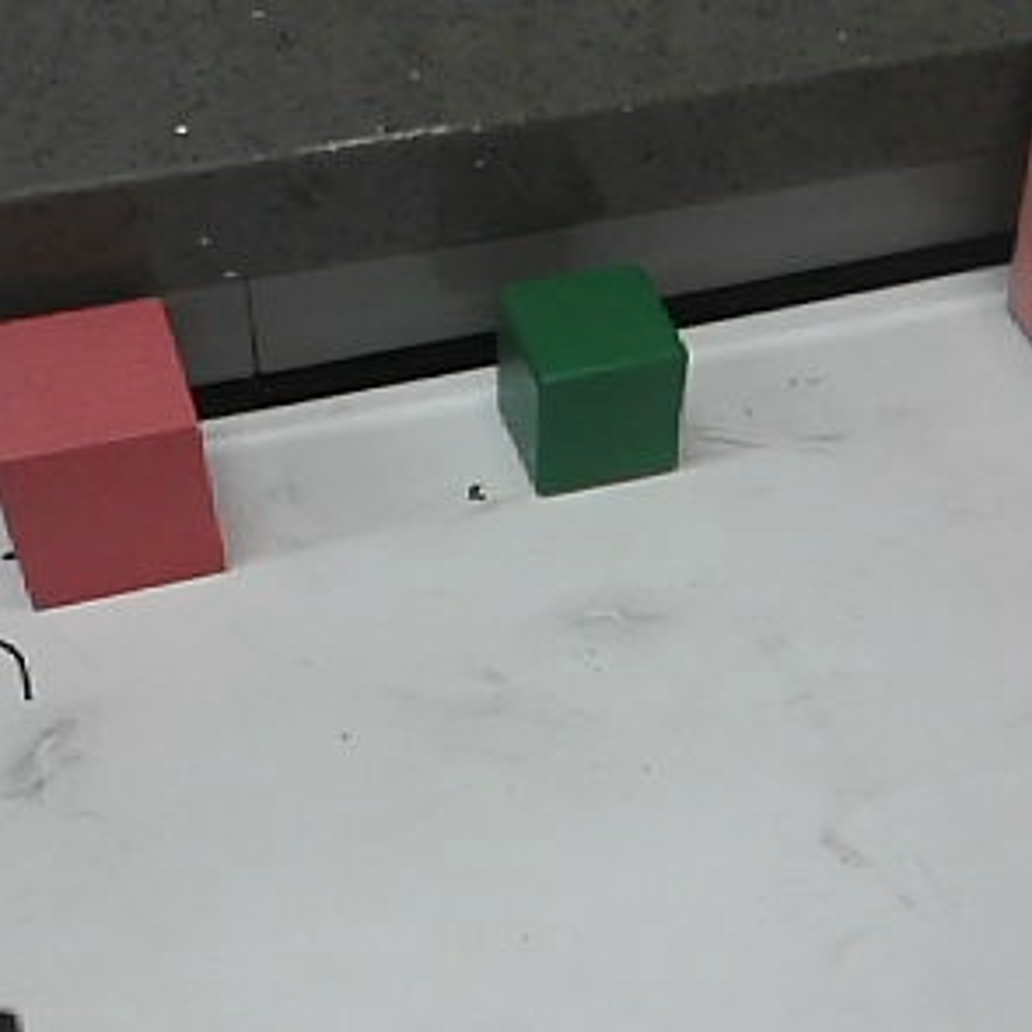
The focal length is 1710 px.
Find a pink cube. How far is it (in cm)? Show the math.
Pixel: (85, 411)
Endpoints: (64, 312), (123, 590)
Apparent size = sqrt((123 - 64)**2 + (590 - 312)**2) = 284 px
Actual size ~ 8.1 cm
Distance = focal length * actual size / apparent size = 1710 * 8.1 / 284 = 48.8 cm
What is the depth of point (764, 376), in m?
0.587
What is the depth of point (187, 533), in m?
0.508
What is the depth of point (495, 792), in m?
0.476
